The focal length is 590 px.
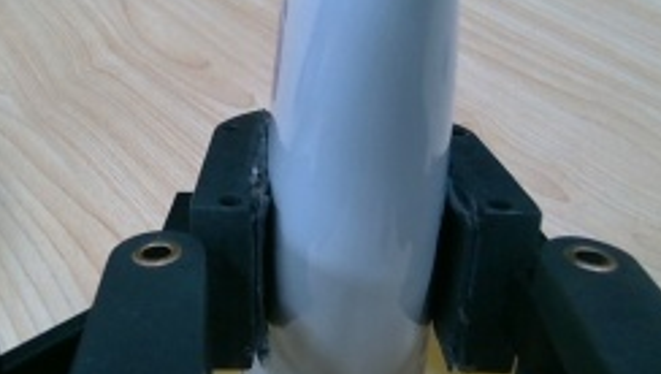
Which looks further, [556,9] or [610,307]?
[556,9]

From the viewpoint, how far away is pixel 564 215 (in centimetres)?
26.0

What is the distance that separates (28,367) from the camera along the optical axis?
0.064m

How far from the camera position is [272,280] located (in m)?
0.082

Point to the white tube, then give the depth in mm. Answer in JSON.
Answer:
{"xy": [369, 74], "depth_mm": 65}

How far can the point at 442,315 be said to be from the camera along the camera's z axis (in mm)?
87

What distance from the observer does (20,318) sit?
0.769 feet

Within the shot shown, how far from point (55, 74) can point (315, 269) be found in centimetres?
29.9

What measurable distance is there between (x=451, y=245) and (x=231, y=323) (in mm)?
32

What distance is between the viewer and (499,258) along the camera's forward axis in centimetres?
7.8

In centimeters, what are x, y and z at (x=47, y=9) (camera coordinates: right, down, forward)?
(-18.2, -11.4, 35.9)

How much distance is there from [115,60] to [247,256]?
11.25 inches

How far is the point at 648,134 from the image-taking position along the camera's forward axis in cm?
28.6

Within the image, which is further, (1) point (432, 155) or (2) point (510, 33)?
(2) point (510, 33)

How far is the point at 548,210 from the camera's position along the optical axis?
0.262 meters

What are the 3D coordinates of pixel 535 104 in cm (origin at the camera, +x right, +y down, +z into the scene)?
(10.2, -4.2, 29.9)

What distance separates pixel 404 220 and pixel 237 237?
21mm
